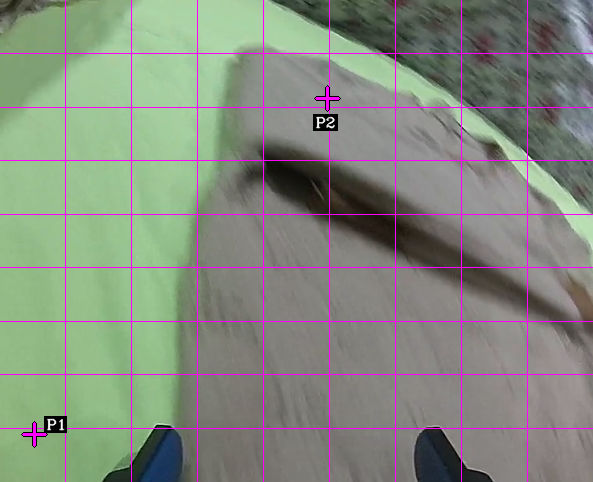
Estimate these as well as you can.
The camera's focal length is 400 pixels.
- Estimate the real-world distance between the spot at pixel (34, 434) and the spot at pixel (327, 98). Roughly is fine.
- 332 mm
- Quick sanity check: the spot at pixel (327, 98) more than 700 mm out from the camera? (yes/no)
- no
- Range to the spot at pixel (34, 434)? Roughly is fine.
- 115 mm
